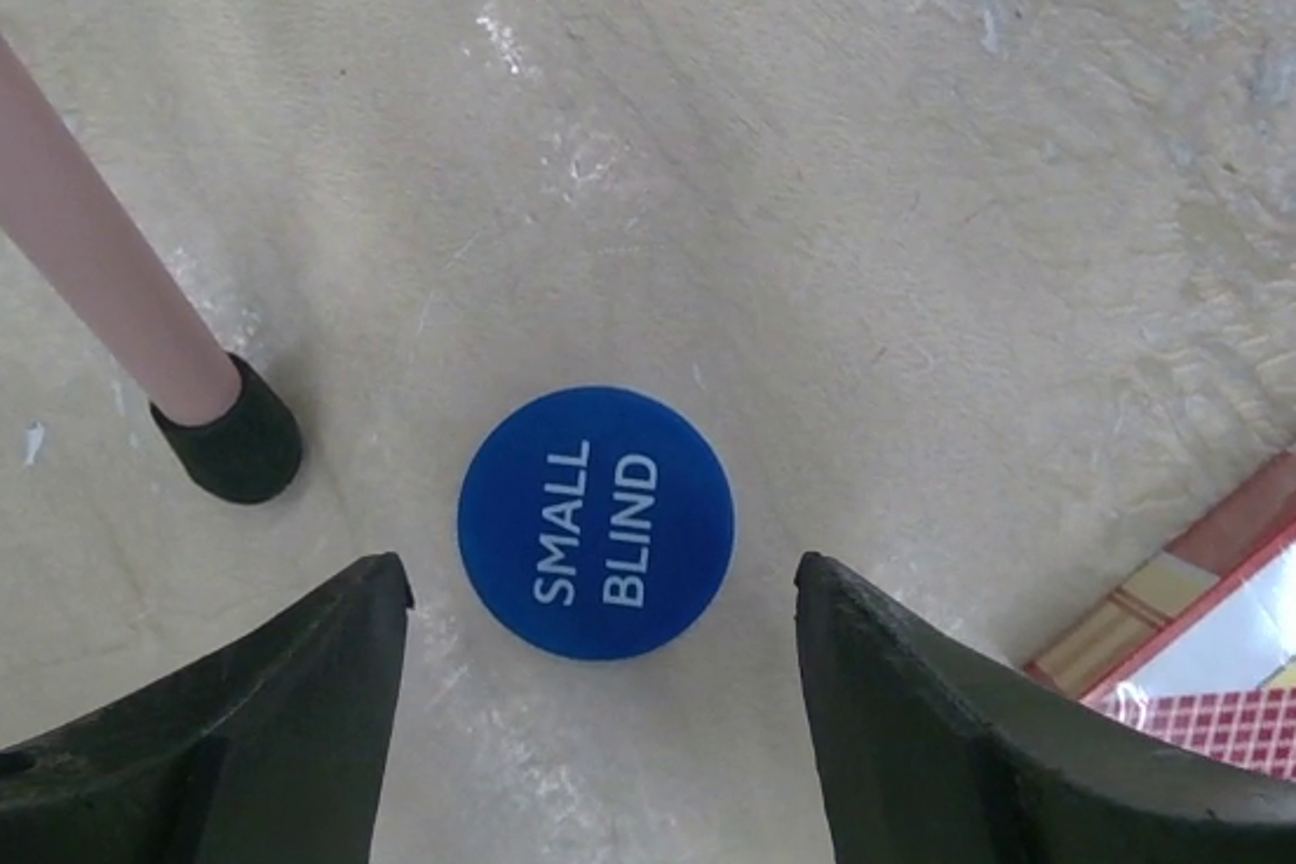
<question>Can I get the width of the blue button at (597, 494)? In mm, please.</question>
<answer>48 millimeters</answer>
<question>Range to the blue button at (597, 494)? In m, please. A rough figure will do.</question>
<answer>0.18 meters</answer>
